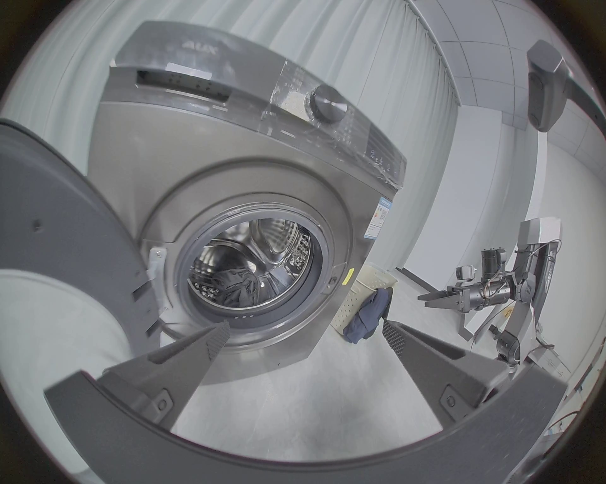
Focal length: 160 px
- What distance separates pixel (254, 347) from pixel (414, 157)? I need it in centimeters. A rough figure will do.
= 181
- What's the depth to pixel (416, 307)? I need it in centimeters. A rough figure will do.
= 141
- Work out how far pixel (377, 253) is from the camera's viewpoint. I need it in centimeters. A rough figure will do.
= 167
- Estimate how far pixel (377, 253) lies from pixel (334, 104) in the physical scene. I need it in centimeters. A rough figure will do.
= 170
